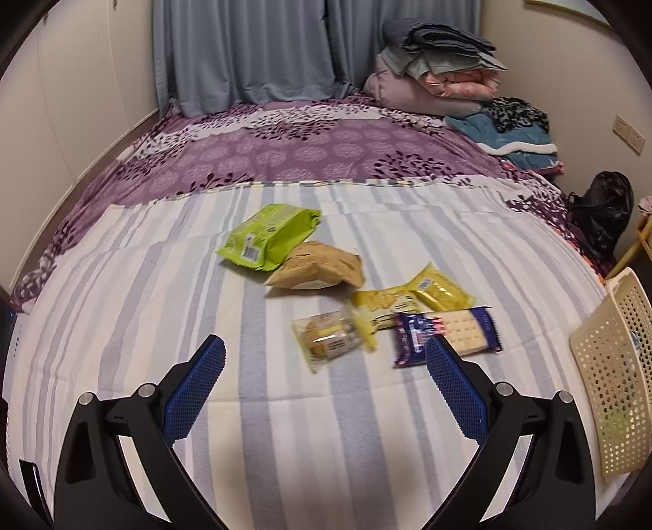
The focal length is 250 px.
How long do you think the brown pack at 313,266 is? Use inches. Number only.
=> 3.3
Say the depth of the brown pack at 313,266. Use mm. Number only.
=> 251
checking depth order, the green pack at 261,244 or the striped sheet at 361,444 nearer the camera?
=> striped sheet
